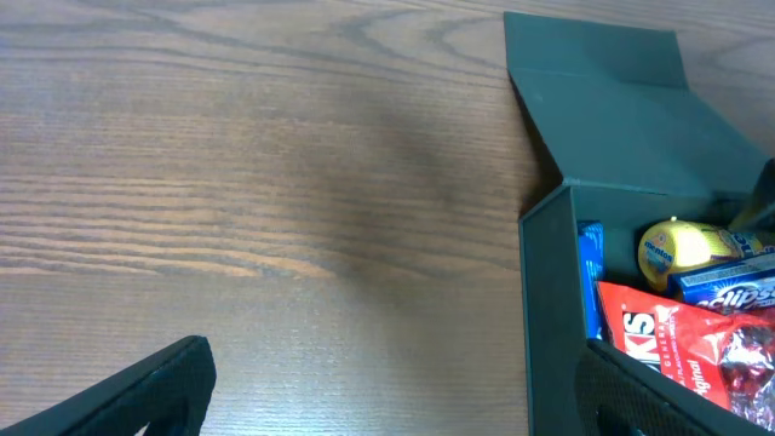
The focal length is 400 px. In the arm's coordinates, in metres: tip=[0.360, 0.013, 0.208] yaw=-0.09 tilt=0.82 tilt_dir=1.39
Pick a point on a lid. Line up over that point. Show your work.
Lid: pixel (636, 137)
Where the gripper would land: (357, 363)
Offset right in the image ~ 0.224 m
Offset up in the image ~ 0.181 m
Image right, in the arm's axes = (cos(yaw), sin(yaw)) = (cos(-0.09), sin(-0.09)) = (0.996, -0.090)
Image up, in the arm's axes = (-sin(yaw), cos(yaw)) = (0.090, 0.996)
Move = offset right * image right + offset up * image up = 0.224 * (0.996, -0.090) + 0.181 * (0.090, 0.996) = (0.239, 0.160) m
Goal = tip + move = (0.360, 0.013) + (0.239, 0.160) = (0.599, 0.173) m
Distance to move = sqrt(0.239**2 + 0.160**2) = 0.288 m
Already lined up (within 0.02 m)? 0.288 >= 0.02, so no
